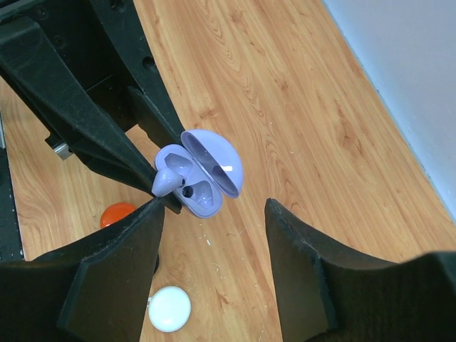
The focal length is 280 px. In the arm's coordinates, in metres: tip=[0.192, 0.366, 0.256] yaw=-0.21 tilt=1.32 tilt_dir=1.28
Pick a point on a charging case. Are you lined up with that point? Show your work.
Charging case: at (208, 160)
Where the gripper would land if lowered straight down: (207, 211)
Offset right in the image ≈ -0.005 m
Offset up in the image ≈ 0.024 m
Image right, in the arm's axes = (cos(yaw), sin(yaw)) = (cos(-0.21), sin(-0.21)) = (0.978, -0.208)
Image up, in the arm's axes = (-sin(yaw), cos(yaw)) = (0.208, 0.978)
Move = offset right × image right + offset up × image up = -0.005 × (0.978, -0.208) + 0.024 × (0.208, 0.978) = (0.000, 0.025) m
Goal = tip + move = (0.192, 0.366) + (0.000, 0.025) = (0.192, 0.391) m
Distance to move = √(0.000² + 0.025²) = 0.025 m
Lined up (within 0.02 m)? 0.025 ≥ 0.02, so no
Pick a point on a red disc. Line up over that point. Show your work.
Red disc: at (116, 211)
Where the gripper would land if lowered straight down: (207, 211)
Offset right in the image ≈ -0.062 m
Offset up in the image ≈ 0.051 m
Image right, in the arm's axes = (cos(yaw), sin(yaw)) = (cos(-0.21), sin(-0.21)) = (0.978, -0.208)
Image up, in the arm's axes = (-sin(yaw), cos(yaw)) = (0.208, 0.978)
Move = offset right × image right + offset up × image up = -0.062 × (0.978, -0.208) + 0.051 × (0.208, 0.978) = (-0.050, 0.063) m
Goal = tip + move = (0.192, 0.366) + (-0.050, 0.063) = (0.142, 0.429) m
Distance to move = √((-0.050)² + 0.063²) = 0.080 m
Already lined up (within 0.02 m)? 0.080 ≥ 0.02, so no
